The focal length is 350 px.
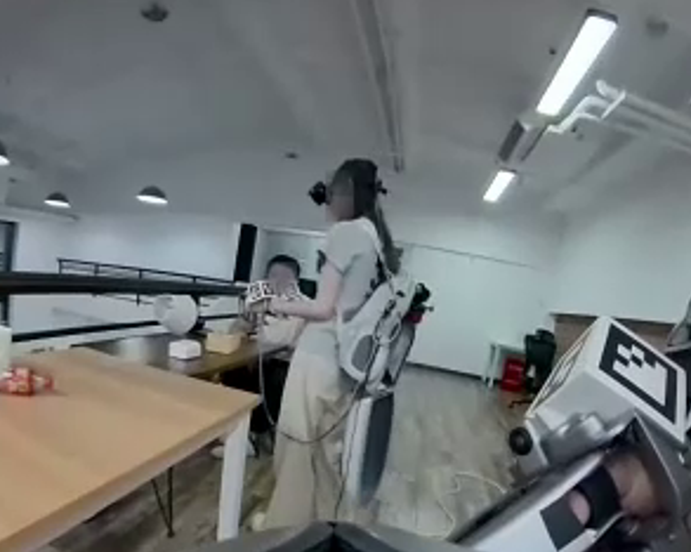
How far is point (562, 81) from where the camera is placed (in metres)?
2.160

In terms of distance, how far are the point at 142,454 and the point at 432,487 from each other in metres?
1.909

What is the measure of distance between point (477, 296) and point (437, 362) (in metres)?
1.212

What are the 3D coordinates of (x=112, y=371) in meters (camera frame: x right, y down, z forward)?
(-0.709, 0.267, 0.923)

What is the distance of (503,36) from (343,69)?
157.3 cm

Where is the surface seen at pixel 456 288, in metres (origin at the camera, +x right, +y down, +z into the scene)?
(1.729, 0.173, 5.474)

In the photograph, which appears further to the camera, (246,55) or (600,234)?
(600,234)

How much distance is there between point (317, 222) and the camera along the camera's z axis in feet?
18.072

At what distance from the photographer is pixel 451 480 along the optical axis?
6.561 feet

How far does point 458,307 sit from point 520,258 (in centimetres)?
126.3

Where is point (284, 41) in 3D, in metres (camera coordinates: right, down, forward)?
(-0.542, -2.226, 3.136)

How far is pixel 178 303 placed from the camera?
165.8 cm

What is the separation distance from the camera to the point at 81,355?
1.020 m

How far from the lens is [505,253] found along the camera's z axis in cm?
543.4

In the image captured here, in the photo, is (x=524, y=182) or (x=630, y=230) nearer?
(x=630, y=230)

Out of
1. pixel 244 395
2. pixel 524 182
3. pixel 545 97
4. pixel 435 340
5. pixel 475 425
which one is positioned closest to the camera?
pixel 244 395

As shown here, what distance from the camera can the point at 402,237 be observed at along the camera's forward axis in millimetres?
5626

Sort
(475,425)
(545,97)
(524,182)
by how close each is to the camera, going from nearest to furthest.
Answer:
(545,97) → (475,425) → (524,182)

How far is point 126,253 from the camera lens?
549.1 centimetres

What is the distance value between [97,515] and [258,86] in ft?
13.667

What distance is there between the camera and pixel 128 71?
11.134 feet

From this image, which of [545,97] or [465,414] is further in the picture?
[465,414]

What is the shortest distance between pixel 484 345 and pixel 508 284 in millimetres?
1035
